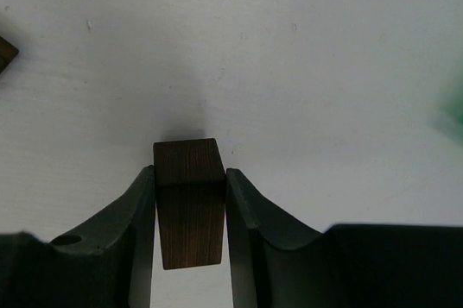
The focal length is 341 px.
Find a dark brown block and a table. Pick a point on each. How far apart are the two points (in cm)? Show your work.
Dark brown block: at (188, 215), depth: about 14.6 cm
Table: at (303, 43), depth: about 15.6 cm
Difference in the image plane: about 9.3 cm
Depth difference = 15.6 - 14.6 = 1.0 cm
Straight-line distance = sqrt(difference in the image plane^2 + depth difference^2) = sqrt(9.3^2 + 1.0^2) = 9.4 cm
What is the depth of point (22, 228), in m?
0.172
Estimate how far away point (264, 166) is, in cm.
18.5
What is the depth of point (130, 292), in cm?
8.4
